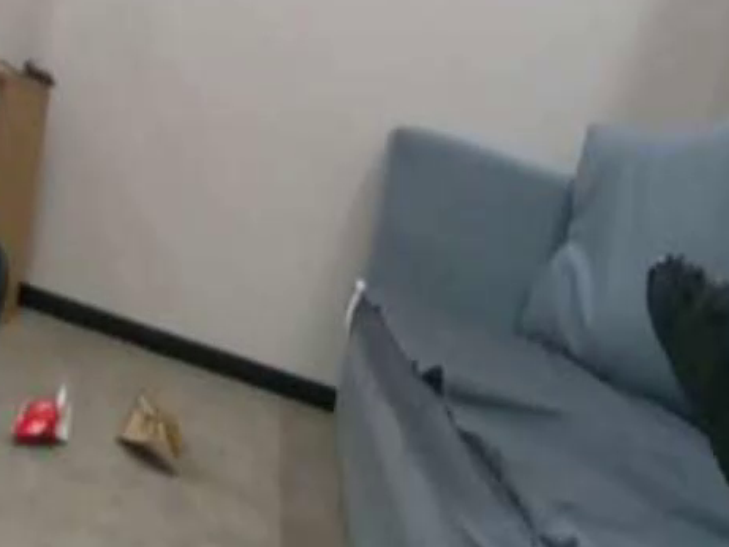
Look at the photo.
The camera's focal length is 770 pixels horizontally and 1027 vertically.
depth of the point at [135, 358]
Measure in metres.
about 1.84 m

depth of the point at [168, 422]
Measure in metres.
about 1.37 m

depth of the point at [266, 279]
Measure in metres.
about 1.96 m

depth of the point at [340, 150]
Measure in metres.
about 1.96 m

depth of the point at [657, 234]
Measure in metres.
about 1.53 m

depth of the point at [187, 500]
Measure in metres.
about 1.29 m

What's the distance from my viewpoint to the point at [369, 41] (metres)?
about 1.94 m

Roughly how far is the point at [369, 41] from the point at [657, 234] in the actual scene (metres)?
about 0.77 m

